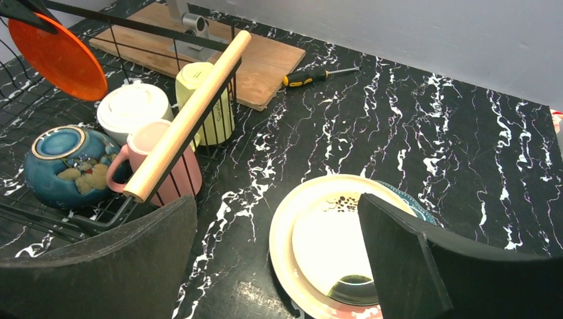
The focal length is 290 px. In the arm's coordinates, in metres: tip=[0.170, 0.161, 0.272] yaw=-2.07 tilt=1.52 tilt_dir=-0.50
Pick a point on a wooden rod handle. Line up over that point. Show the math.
Wooden rod handle: pixel (189, 113)
Where the gripper would land: (266, 305)
Error right in the image ≈ -0.080 m
Error up in the image ≈ 0.128 m
Image right, in the arm's axes = (cos(yaw), sin(yaw)) = (cos(-2.07), sin(-2.07)) = (-0.479, -0.878)
Image up, in the arm's axes = (-sin(yaw), cos(yaw)) = (0.878, -0.479)
Move = error right × image right + error up × image up = -0.080 × (-0.479, -0.878) + 0.128 × (0.878, -0.479) = (0.151, 0.009) m
Target = tip + move = (0.170, 0.161) + (0.151, 0.009) = (0.321, 0.170) m
Distance to move = √(0.151² + 0.009²) = 0.151 m
Lined up before moving (within 0.02 m)? 0.151 ≥ 0.02, so no
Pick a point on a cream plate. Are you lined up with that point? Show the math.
Cream plate: pixel (325, 232)
Where the gripper would land: (266, 305)
Error right in the image ≈ 0.077 m
Error up in the image ≈ 0.083 m
Image right, in the arm's axes = (cos(yaw), sin(yaw)) = (cos(-2.07), sin(-2.07)) = (-0.479, -0.878)
Image up, in the arm's axes = (-sin(yaw), cos(yaw)) = (0.878, -0.479)
Move = error right × image right + error up × image up = 0.077 × (-0.479, -0.878) + 0.083 × (0.878, -0.479) = (0.036, -0.107) m
Target = tip + move = (0.170, 0.161) + (0.036, -0.107) = (0.206, 0.054) m
Distance to move = √(0.036² + (-0.107)²) = 0.113 m
Lined up (within 0.02 m)? 0.113 ≥ 0.02, so no
